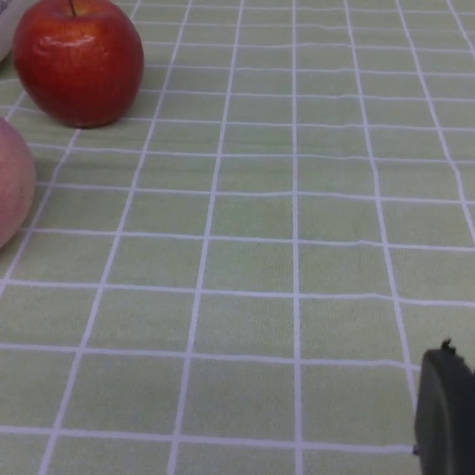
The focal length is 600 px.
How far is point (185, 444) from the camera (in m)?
0.233
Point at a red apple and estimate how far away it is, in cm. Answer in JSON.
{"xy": [77, 50], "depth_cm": 35.1}
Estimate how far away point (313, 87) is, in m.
0.441
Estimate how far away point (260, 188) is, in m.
0.353
